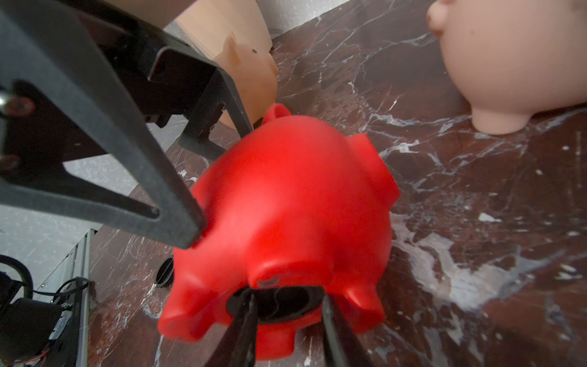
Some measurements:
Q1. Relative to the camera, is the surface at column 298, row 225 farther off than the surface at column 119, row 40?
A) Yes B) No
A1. B

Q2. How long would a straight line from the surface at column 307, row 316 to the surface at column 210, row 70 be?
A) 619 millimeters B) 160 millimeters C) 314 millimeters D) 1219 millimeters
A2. B

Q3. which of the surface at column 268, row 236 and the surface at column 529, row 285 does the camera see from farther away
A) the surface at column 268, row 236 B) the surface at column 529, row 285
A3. B

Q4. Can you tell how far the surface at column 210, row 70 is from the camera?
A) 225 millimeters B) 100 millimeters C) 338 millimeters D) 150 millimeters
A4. D

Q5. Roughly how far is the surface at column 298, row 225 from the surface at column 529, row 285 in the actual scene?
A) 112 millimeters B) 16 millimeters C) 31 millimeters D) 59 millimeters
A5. A

